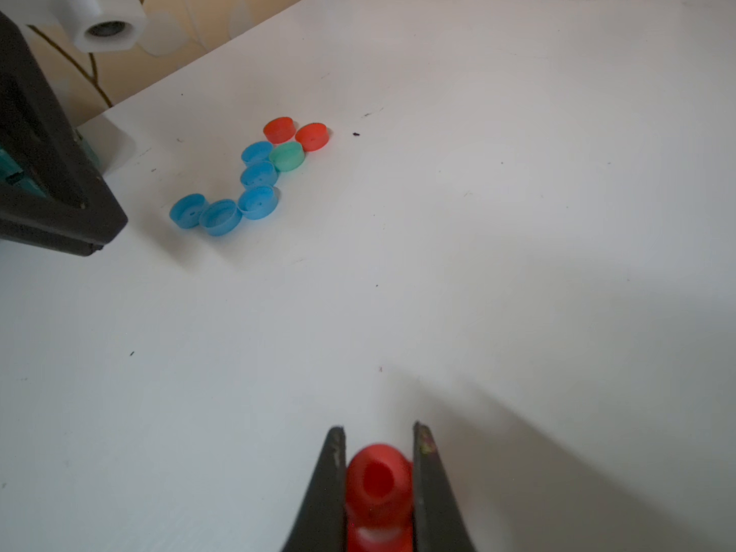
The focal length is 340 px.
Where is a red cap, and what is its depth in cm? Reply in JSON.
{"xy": [379, 471], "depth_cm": 7.7}
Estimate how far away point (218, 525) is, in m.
0.131
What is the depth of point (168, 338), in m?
0.189
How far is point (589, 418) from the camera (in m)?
0.131
